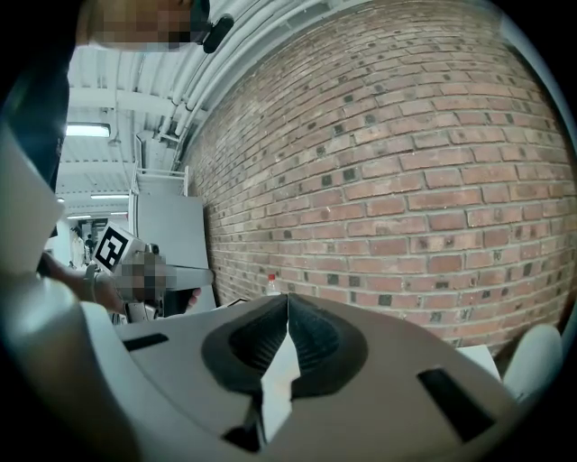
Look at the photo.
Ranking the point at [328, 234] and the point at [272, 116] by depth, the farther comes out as the point at [272, 116].
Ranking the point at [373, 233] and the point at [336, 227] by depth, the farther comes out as the point at [336, 227].
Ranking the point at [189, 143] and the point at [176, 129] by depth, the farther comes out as the point at [189, 143].
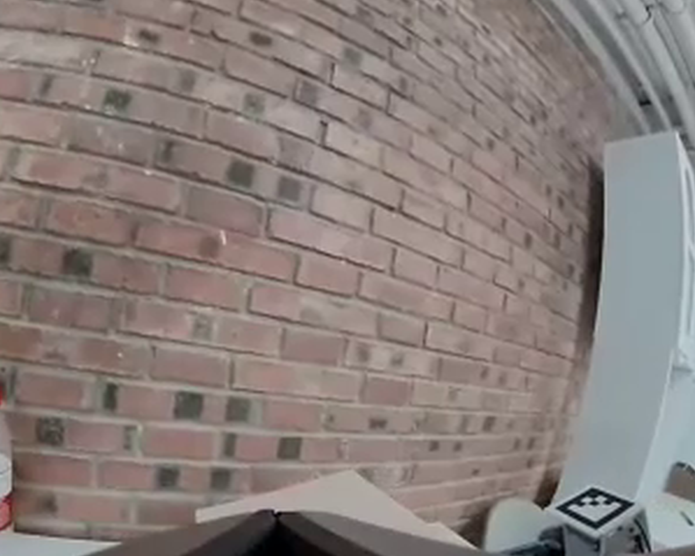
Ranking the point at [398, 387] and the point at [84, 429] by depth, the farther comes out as the point at [398, 387].
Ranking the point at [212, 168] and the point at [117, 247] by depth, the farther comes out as the point at [212, 168].
